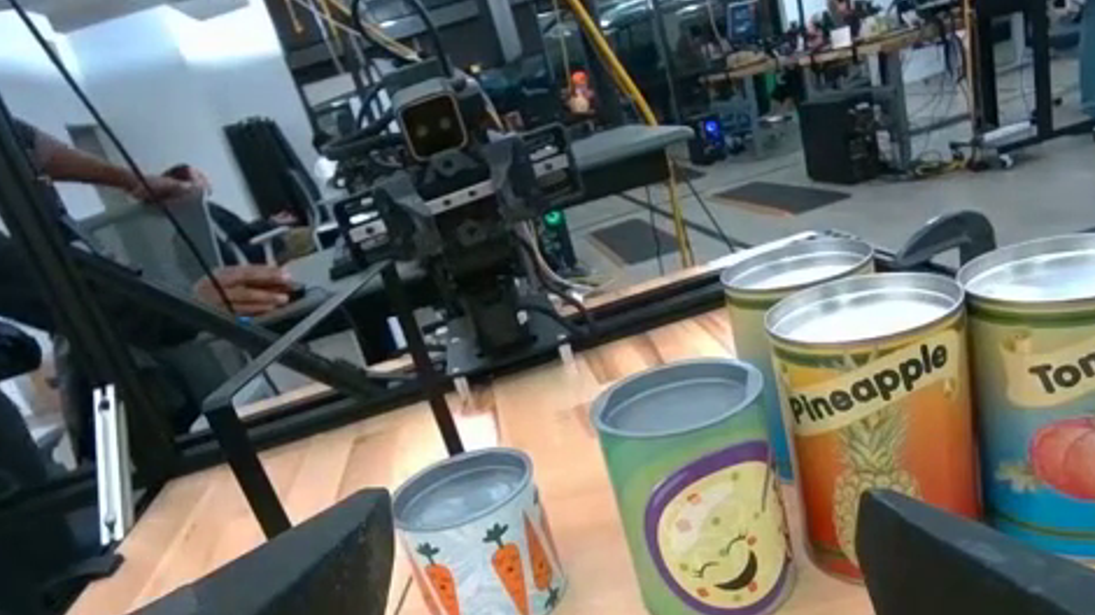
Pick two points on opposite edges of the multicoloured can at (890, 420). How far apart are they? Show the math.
Actual size ≈ 6.1 cm
Opposite edges: (791, 440), (970, 405)
Apparent size = √((970 - 791)² + (440 - 405)²) = 182 px
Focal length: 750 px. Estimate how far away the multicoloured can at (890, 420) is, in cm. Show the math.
Depth = focal length × actual size / apparent size = 750 × 6.1 / 182 = 25.1 cm
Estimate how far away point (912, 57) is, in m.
5.182
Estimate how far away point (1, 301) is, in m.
0.752
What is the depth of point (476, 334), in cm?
75.4
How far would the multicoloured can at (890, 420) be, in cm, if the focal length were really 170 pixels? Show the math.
Depth = focal length × actual size / apparent size = 170 × 6.1 / 182 = 5.7 cm
